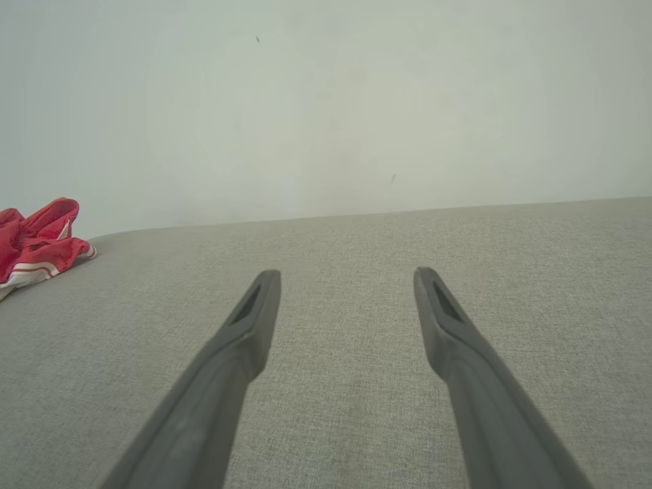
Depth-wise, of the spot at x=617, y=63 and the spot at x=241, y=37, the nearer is the spot at x=617, y=63.
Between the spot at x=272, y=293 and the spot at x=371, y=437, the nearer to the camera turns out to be the spot at x=272, y=293.
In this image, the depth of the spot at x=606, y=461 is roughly 133mm.
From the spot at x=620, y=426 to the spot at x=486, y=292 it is 122mm.
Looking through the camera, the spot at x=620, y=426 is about 143mm away.
